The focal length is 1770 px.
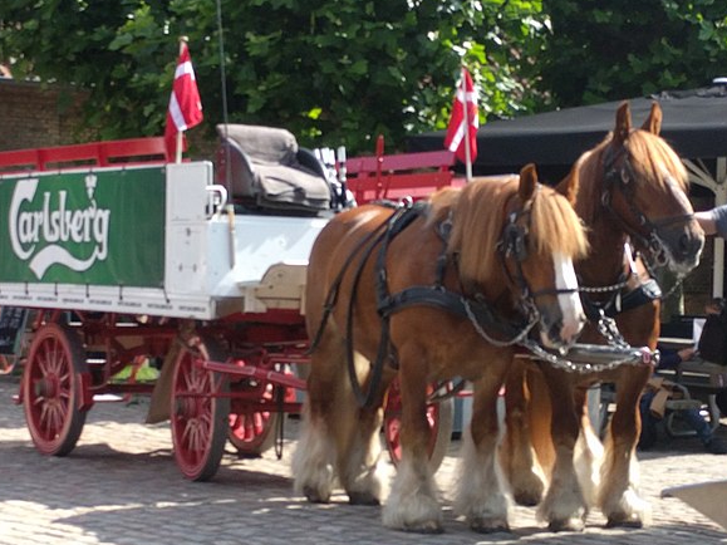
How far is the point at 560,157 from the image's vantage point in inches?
504

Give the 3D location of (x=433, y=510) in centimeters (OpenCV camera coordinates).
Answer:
(33, 111, 827)

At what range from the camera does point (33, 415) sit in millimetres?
11658

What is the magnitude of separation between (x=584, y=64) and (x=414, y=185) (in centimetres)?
854

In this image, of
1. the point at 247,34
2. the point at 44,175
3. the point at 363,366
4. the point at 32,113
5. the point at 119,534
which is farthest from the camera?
the point at 32,113

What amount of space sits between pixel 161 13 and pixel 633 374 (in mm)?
9305

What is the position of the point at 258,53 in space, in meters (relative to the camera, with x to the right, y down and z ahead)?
(-0.91, -1.90, 15.30)

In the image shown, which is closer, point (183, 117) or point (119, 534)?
point (119, 534)

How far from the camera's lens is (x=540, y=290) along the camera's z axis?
7.89 meters

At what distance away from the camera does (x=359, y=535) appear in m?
8.23

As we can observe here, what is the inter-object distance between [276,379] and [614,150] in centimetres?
242

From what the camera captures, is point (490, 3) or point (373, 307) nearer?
point (373, 307)

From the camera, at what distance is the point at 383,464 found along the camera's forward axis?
9.58m

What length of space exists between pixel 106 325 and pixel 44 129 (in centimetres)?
1287

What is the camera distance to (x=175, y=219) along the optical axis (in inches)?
398

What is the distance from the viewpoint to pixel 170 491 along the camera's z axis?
385 inches

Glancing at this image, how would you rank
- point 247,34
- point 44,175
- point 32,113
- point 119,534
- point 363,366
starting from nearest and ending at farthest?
point 119,534
point 363,366
point 44,175
point 247,34
point 32,113

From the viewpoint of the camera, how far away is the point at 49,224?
455 inches

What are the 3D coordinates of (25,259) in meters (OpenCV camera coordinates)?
(-2.25, -0.09, 11.83)

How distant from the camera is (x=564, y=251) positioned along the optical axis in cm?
786

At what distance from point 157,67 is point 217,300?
6.81m

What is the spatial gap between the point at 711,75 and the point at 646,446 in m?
6.67

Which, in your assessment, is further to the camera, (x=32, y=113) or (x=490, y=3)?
(x=32, y=113)
